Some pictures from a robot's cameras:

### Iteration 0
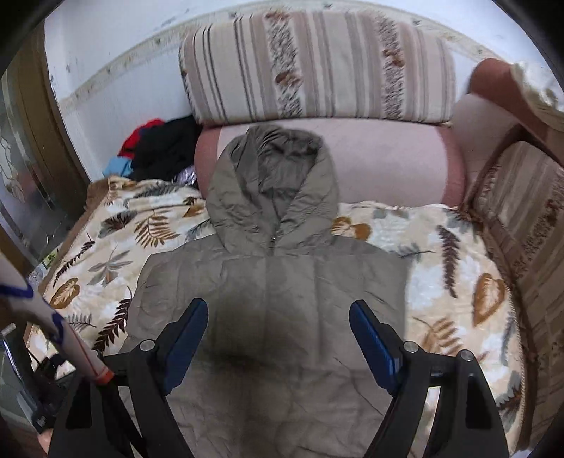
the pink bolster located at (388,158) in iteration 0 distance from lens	46.7 centimetres
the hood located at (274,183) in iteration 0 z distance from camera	47.3 centimetres

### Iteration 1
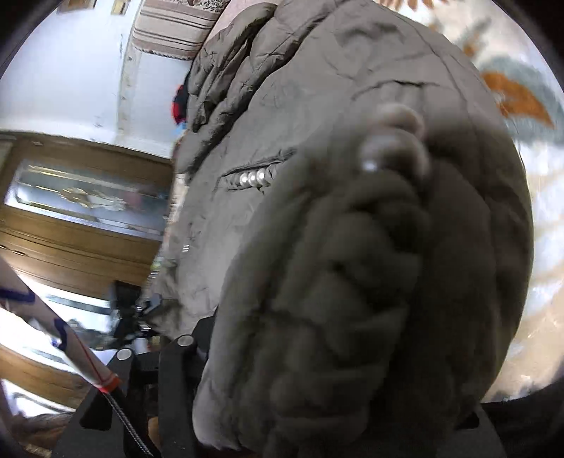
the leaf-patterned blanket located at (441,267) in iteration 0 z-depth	36.3 centimetres
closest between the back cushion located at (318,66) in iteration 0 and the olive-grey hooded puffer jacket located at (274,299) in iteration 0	the olive-grey hooded puffer jacket
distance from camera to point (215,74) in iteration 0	40.8 centimetres
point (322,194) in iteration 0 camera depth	41.0 centimetres
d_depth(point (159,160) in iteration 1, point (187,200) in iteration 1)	83.4 centimetres
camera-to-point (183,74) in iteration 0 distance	40.4 centimetres
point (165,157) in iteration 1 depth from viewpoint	127.5 centimetres
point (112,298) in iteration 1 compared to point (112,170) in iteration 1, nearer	point (112,298) in iteration 1
